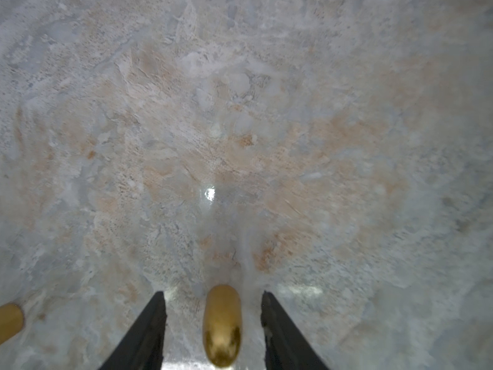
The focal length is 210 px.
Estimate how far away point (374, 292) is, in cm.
11.3
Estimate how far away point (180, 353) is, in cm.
11.7
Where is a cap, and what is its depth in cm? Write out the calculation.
Location: (222, 327)
Edge pixels: (202, 326), (242, 326)
Span in pixels = 242 - 202 = 40 px
Real span ≈ 1.7 cm
Distance from the camera = focal length · real span / span in pixels = 210 · 1.7 / 40 = 8.9 cm
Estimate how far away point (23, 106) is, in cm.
13.4
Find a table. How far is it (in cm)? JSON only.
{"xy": [222, 126], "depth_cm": 12.5}
